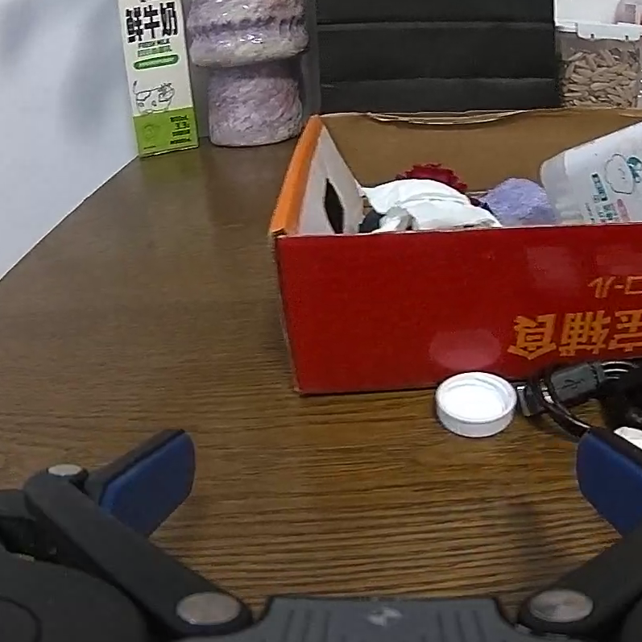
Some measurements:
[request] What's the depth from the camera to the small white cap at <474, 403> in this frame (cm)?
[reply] 22.6
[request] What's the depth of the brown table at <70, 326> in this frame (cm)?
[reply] 31.3
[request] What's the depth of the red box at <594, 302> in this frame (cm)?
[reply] 22.9
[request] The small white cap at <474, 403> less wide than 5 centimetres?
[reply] Yes.
